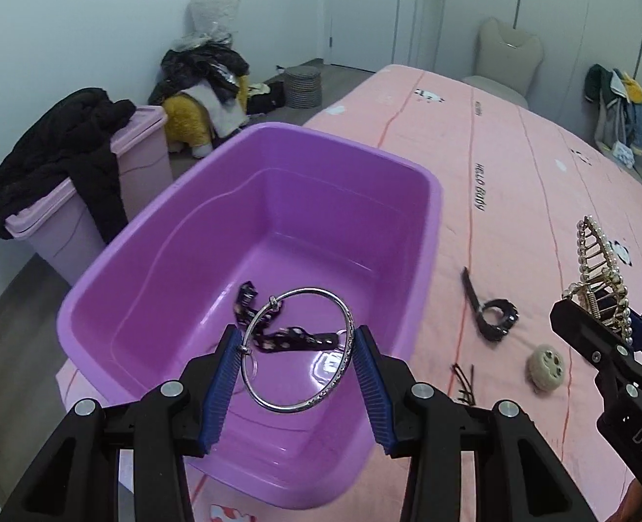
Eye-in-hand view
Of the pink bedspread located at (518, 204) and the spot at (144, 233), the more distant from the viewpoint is the pink bedspread located at (518, 204).
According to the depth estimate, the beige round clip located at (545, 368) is 13.5 in from the camera.
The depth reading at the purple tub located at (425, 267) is 9.6 in.
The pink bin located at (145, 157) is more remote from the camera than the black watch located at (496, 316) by 18.0 in.
